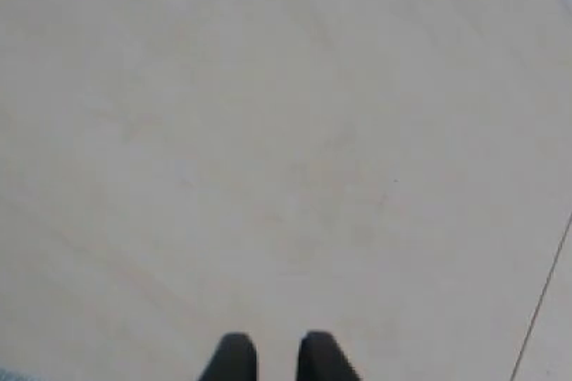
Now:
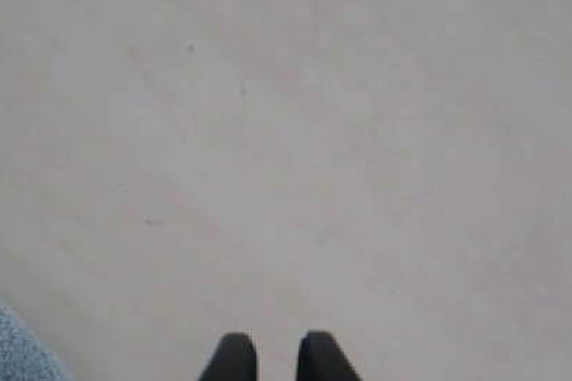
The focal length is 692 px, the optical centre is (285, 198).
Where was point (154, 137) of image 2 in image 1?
out of view
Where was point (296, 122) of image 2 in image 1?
[102, 6]
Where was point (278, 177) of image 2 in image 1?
[80, 64]
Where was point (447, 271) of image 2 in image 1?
[257, 172]
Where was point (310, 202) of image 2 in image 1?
[116, 94]
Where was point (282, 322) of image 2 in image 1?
[82, 218]
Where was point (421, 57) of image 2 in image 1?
out of view
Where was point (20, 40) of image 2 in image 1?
out of view
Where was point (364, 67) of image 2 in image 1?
out of view
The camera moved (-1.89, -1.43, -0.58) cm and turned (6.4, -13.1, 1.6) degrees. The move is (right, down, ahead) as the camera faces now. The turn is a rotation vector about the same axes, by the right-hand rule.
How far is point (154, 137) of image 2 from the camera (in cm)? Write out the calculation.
Same point in image 1: out of view, so can't triangulate
Estimated depth ~ 38.4 cm
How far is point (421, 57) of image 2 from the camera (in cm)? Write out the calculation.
Same point in image 1: out of view, so can't triangulate
Estimated depth ~ 47.2 cm
